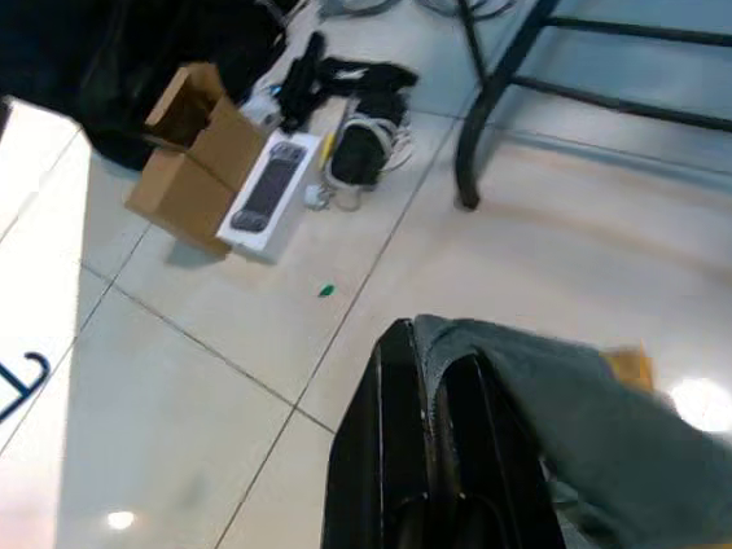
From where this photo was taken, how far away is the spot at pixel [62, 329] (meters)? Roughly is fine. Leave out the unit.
1.14
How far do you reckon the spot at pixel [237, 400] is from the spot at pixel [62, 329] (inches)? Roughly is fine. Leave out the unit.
20
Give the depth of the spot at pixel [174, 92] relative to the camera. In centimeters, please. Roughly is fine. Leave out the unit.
84
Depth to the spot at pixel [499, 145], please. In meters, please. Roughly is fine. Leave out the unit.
0.87
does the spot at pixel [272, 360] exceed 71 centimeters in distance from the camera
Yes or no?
yes
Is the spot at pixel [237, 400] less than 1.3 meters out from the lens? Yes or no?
yes
